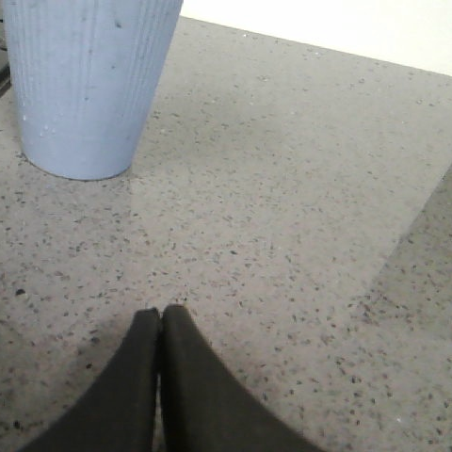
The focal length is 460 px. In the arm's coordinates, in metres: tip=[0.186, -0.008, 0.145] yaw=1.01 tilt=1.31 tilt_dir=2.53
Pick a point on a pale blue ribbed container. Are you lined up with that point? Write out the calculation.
Pale blue ribbed container: pixel (87, 85)
Where the gripper would land, going straight down: (152, 406)
Gap right in the image: about -0.033 m
Gap up in the image: about 0.103 m
Image right, in the arm's axes = (cos(yaw), sin(yaw)) = (cos(1.01), sin(1.01)) = (0.532, 0.847)
Image up, in the arm's axes = (-sin(yaw), cos(yaw)) = (-0.847, 0.532)
Move = gap right * image right + gap up * image up = -0.033 * (0.532, 0.847) + 0.103 * (-0.847, 0.532) = (-0.105, 0.027) m
Target = tip + move = (0.186, -0.008) + (-0.105, 0.027) = (0.081, 0.019) m
Length of the move = sqrt((-0.105)^2 + 0.027^2) = 0.108 m
Lined up (within 0.02 m)? 0.108 >= 0.02, so no
